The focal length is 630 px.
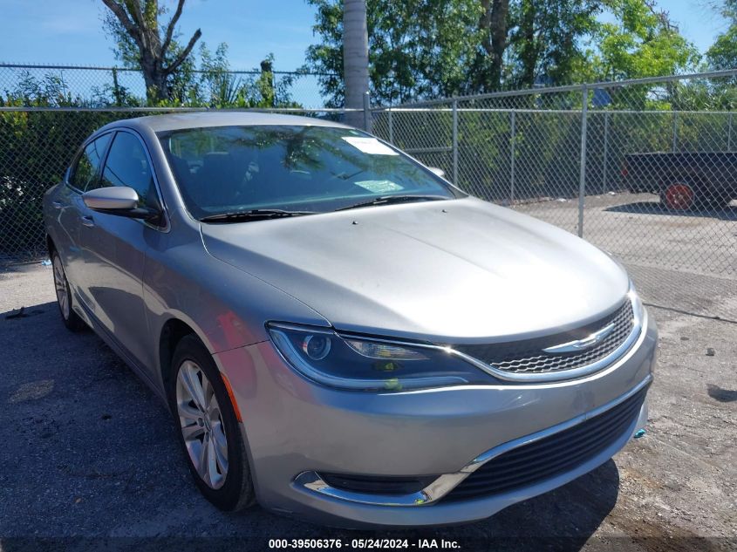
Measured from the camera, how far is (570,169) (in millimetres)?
14102

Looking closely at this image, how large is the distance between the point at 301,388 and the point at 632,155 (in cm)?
1288

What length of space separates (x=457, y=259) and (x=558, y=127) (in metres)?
11.9

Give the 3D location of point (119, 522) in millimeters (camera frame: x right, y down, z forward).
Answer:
(-1040, 1029, 2617)

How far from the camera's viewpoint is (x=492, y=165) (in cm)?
1262

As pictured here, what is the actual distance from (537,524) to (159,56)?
10.4 meters

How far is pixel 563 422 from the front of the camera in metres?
2.19

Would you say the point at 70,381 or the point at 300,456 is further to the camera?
the point at 70,381

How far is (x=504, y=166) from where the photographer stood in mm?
12945

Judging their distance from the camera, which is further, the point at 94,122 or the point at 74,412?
the point at 94,122

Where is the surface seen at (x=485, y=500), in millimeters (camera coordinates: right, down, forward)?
(392, 755, 2105)

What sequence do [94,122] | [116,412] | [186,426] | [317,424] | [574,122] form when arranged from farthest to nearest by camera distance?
[574,122]
[94,122]
[116,412]
[186,426]
[317,424]

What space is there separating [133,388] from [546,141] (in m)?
11.4

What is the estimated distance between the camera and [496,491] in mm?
2141

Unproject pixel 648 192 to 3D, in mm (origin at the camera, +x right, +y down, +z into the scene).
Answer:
(5866, -1754, 13148)

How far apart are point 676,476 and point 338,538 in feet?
5.22

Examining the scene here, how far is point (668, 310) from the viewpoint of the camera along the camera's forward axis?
17.9 ft

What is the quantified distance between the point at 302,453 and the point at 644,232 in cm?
972

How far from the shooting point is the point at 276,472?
85.3 inches

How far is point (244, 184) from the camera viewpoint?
3.21 meters

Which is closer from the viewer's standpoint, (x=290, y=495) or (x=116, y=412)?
(x=290, y=495)

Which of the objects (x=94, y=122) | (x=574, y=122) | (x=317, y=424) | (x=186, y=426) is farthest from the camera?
(x=574, y=122)

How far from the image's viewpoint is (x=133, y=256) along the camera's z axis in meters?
3.16
